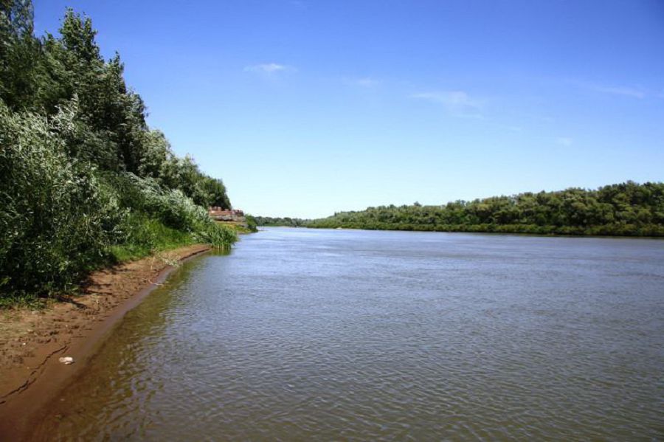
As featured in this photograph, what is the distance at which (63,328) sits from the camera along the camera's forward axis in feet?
37.1

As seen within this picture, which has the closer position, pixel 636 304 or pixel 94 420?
pixel 94 420

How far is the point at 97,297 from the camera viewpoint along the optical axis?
15070 mm

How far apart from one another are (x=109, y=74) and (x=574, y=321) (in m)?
36.4

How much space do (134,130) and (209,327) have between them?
34.7m

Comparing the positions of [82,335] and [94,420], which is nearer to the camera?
[94,420]

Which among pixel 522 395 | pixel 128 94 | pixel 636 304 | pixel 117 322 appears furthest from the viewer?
pixel 128 94

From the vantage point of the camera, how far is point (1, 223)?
11406 mm

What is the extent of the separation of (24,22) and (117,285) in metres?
19.9

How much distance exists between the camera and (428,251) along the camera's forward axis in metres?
51.9

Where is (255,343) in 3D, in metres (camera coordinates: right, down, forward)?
(-1.94, 3.11, 11.51)

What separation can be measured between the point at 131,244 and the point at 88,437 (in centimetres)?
1979

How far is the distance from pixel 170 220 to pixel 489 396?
35.2 m

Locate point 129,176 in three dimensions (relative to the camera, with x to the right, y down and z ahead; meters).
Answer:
(-16.06, -3.51, 35.91)

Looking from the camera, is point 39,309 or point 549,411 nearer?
point 549,411

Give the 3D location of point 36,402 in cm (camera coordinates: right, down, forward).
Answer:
(-482, 296, 739)

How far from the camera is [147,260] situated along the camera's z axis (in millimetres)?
24688

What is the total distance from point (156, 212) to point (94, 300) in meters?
22.3

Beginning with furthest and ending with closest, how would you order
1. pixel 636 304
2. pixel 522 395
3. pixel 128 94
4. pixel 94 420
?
pixel 128 94
pixel 636 304
pixel 522 395
pixel 94 420

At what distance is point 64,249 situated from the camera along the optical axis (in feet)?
46.2

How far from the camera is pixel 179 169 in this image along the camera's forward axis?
52906mm

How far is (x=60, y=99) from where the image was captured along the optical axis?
28531mm

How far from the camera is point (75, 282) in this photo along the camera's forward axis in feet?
49.7
